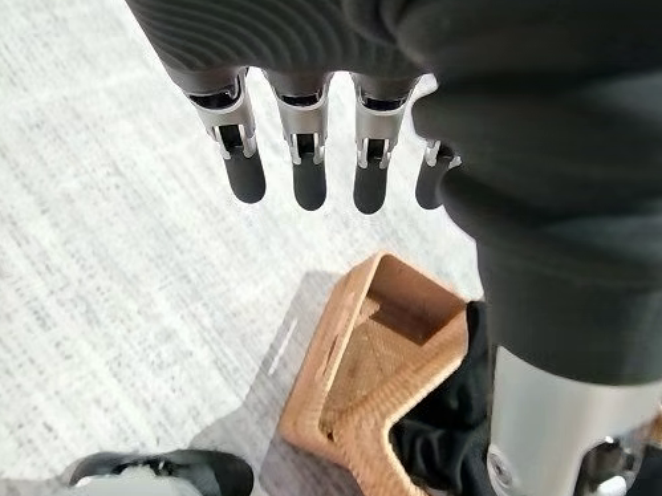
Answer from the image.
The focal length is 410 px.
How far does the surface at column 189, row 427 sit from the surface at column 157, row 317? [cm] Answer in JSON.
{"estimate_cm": 14.6}
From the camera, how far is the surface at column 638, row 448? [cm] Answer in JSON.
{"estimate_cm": 6.0}
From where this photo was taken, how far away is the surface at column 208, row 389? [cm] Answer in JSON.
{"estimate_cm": 51.8}
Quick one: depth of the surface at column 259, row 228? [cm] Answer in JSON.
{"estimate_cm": 64.2}
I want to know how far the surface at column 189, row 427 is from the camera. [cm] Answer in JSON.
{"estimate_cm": 49.1}
